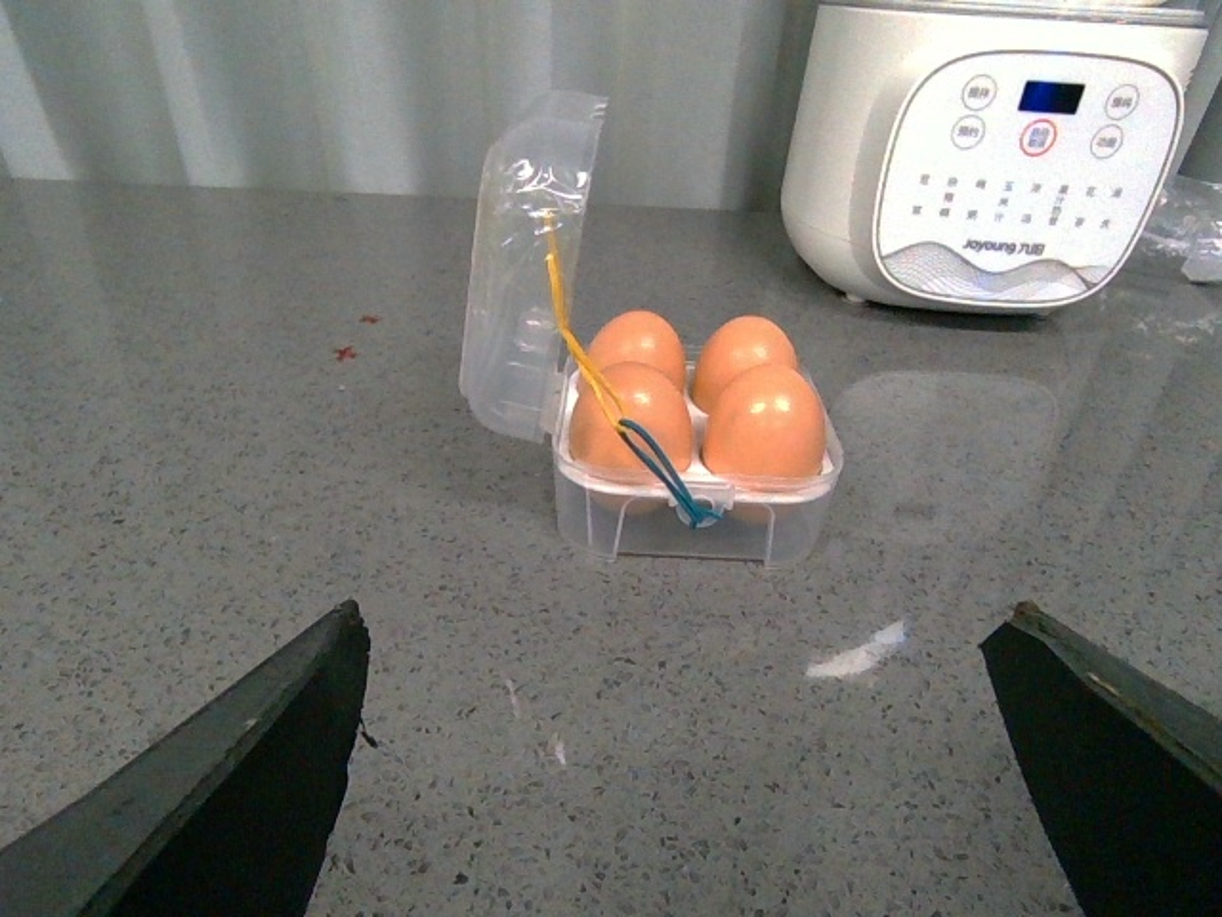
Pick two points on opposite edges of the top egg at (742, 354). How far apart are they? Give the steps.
True span ≈ 3.9 cm
Edge pixels: (693, 379), (784, 334)
Span in pixels = √((784 - 693)² + (379 - 334)²) = 102 px
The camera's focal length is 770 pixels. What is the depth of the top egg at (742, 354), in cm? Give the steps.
Depth = focal length × true span / span in pixels = 770 × 3.9 / 102 = 29.4 cm
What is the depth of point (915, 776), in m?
0.200
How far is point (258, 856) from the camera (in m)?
0.075
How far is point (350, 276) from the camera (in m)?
0.497
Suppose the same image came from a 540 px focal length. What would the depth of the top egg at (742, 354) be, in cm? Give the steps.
Depth = focal length × true span / span in pixels = 540 × 3.9 / 102 = 20.6 cm
